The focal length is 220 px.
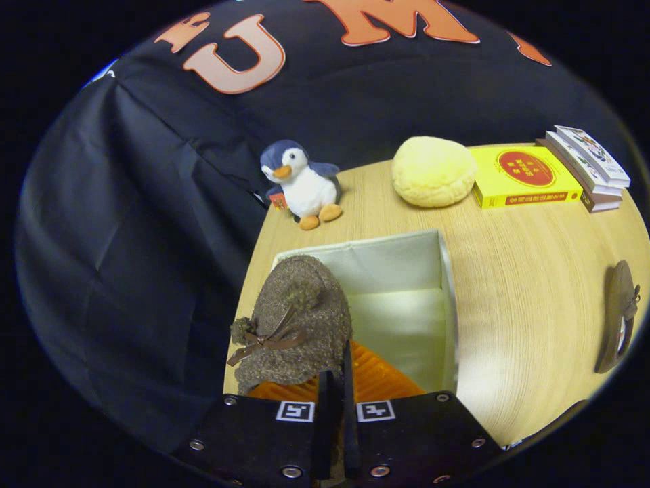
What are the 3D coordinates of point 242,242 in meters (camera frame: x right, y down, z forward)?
(-0.372, -0.011, 0.951)

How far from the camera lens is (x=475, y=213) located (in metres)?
0.35

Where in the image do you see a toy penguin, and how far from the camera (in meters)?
[302,183], 0.459 meters

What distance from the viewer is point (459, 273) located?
307 millimetres

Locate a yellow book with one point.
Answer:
[523,177]

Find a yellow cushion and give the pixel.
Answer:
(432, 170)

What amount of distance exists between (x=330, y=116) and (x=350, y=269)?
546 millimetres

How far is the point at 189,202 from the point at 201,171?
151 millimetres

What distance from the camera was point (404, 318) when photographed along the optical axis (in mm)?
295

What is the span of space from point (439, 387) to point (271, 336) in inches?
10.21

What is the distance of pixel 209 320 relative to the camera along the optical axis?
698 mm

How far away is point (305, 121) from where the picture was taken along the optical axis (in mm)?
595

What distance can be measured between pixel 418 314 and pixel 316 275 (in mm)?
209

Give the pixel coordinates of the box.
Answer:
(402, 298)

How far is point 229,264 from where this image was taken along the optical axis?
0.93 metres

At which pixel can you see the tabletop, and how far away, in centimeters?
(527, 284), 23.1 centimeters

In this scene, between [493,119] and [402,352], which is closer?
[402,352]

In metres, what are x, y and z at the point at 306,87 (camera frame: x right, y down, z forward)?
(-0.060, -0.501, 0.468)

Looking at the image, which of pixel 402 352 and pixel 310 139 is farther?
pixel 310 139

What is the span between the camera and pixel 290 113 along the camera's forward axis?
0.57m

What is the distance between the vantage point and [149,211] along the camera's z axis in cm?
63.2

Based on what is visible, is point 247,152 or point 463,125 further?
point 247,152
